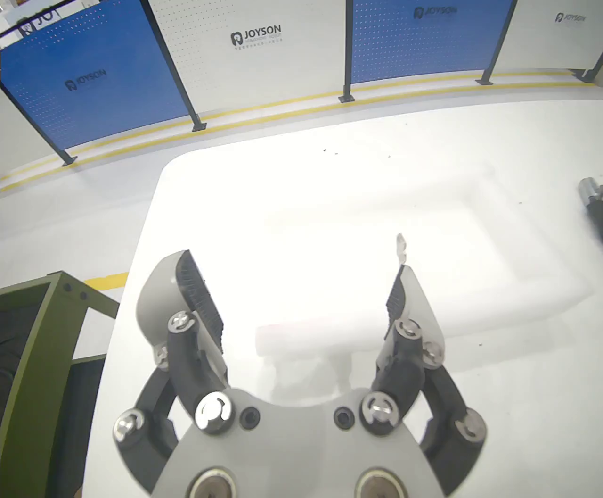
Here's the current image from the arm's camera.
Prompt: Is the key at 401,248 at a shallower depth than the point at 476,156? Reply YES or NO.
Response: YES

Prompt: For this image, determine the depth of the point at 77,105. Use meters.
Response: About 1.716 meters

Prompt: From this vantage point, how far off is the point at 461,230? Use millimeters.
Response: About 228 millimeters

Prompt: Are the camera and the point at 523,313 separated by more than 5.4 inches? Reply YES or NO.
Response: YES

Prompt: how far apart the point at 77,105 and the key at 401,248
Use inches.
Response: About 108.1 inches

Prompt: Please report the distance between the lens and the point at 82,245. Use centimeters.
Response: About 142.6 centimeters

